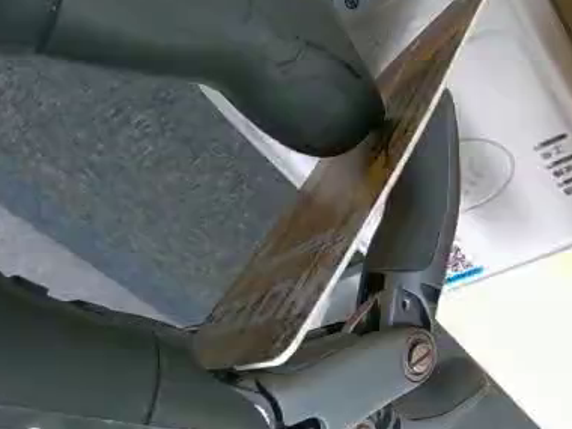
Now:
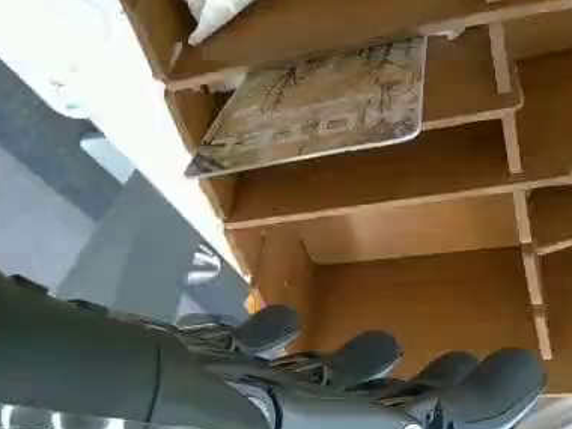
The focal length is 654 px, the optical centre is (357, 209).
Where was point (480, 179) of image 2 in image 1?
out of view
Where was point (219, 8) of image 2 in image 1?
out of view
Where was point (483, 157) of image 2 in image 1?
out of view
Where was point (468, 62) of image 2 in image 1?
out of view
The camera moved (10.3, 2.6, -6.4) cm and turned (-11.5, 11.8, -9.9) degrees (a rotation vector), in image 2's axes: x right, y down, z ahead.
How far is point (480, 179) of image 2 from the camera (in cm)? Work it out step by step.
Same point in image 1: out of view, so can't triangulate
Depth by eye ≈ 19.6 cm
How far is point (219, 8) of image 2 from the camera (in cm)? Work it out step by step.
Same point in image 1: out of view, so can't triangulate
Depth by eye ≈ 19.2 cm
